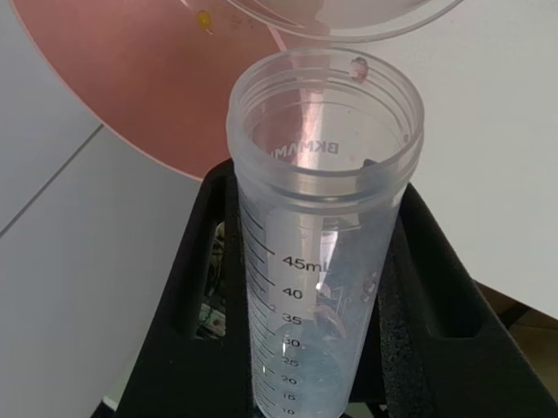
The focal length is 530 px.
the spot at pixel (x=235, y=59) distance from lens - 27.9 centimeters
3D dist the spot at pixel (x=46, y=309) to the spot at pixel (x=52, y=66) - 28.9 centimeters
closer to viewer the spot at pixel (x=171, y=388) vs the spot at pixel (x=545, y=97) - the spot at pixel (x=171, y=388)
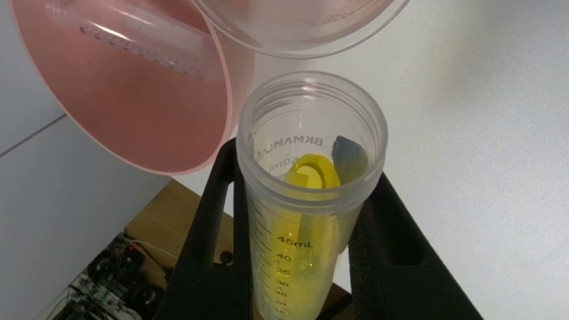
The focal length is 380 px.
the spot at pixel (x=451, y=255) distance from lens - 28.7 centimeters
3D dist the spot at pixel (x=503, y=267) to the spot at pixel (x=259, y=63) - 22.1 centimeters
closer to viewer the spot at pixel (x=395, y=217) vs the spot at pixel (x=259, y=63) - the spot at pixel (x=395, y=217)
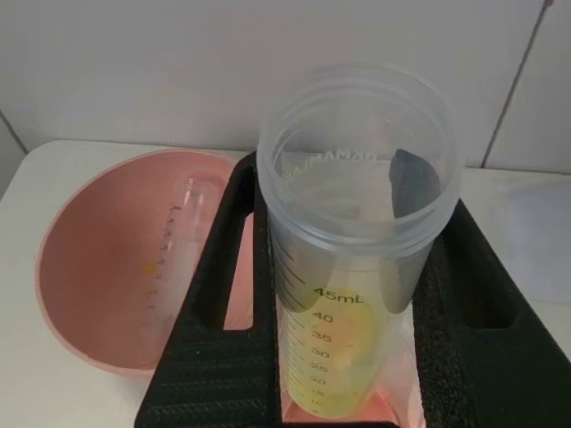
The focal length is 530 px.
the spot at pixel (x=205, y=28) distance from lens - 34.6 centimeters
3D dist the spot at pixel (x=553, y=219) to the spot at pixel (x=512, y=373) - 36.2 centimeters
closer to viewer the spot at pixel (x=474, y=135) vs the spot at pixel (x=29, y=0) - the spot at pixel (x=29, y=0)
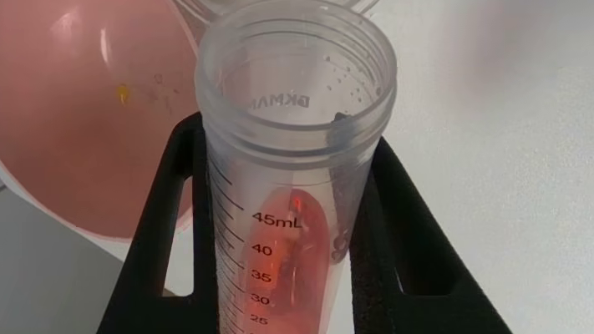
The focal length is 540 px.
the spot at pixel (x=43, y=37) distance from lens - 26.6 centimeters
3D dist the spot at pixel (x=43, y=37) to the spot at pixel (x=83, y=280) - 46.0 centimeters
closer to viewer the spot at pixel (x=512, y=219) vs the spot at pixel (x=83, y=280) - the spot at pixel (x=512, y=219)
